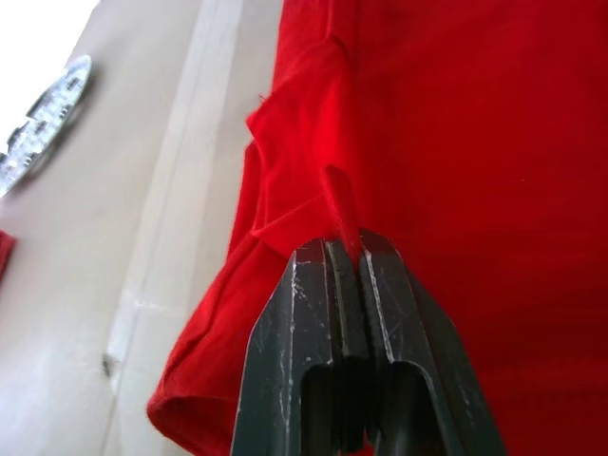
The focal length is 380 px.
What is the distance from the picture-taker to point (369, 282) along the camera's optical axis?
0.222 ft

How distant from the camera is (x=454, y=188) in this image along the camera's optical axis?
0.119 metres

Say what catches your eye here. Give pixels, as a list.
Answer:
- t-shirt [428,142]

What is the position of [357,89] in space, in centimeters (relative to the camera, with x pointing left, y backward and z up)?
(-2.4, -16.5, 6.0)

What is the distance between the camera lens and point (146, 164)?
25.9 centimetres

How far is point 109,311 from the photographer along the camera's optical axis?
19.9 centimetres

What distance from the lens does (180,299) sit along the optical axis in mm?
168

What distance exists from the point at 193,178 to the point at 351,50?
108 millimetres

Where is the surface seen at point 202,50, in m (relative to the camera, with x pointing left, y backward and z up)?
(0.081, -0.295, 0.140)

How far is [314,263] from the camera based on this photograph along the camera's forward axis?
0.240 ft

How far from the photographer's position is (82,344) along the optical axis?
19.9 centimetres

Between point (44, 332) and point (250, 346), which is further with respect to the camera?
point (44, 332)

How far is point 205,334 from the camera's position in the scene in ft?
0.334

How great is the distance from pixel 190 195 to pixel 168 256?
37mm

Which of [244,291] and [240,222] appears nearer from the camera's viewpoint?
[244,291]

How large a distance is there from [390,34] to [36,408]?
10.39 inches

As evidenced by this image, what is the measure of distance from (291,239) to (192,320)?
0.039 meters

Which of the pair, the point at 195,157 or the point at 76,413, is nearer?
the point at 76,413
